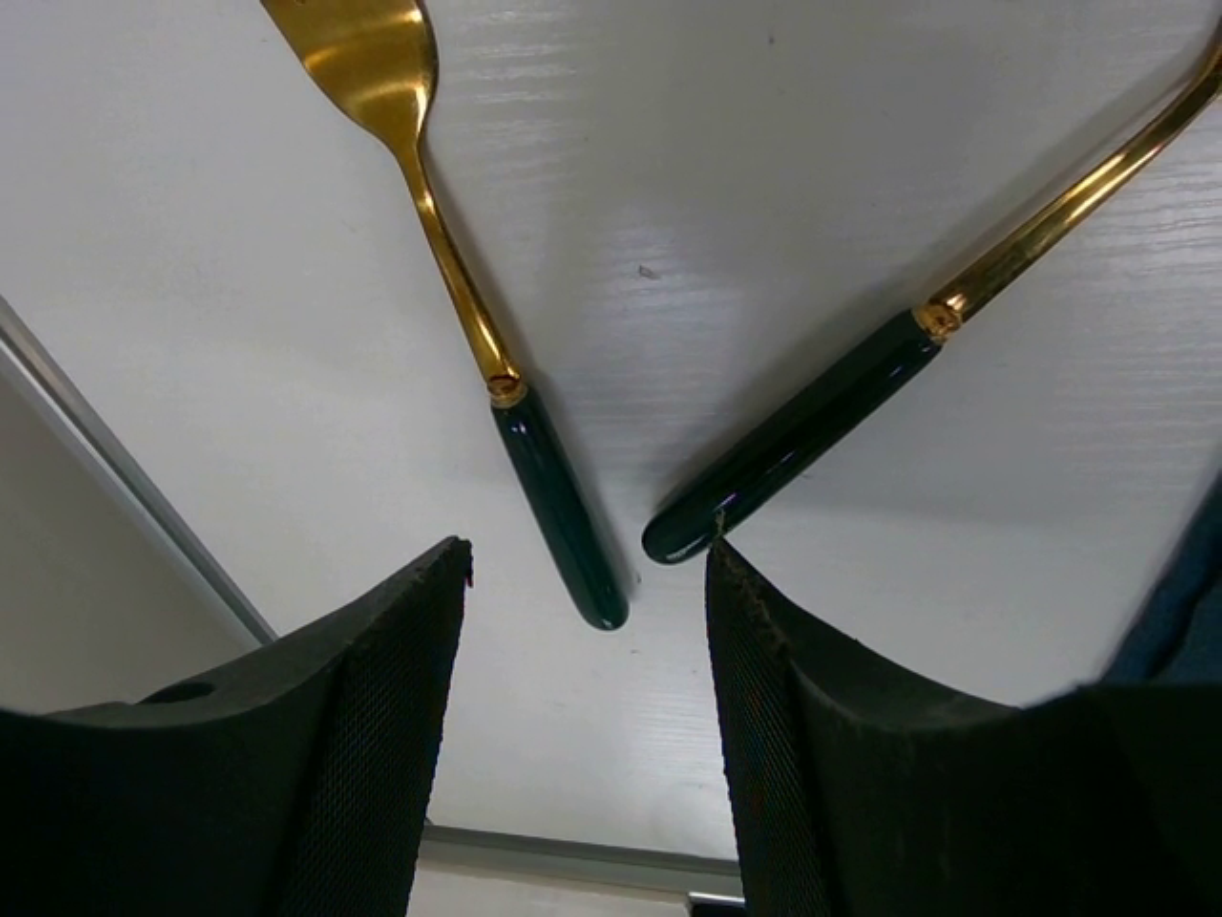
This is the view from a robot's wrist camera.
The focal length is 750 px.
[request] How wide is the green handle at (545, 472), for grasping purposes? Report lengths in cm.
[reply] 1.1 cm.
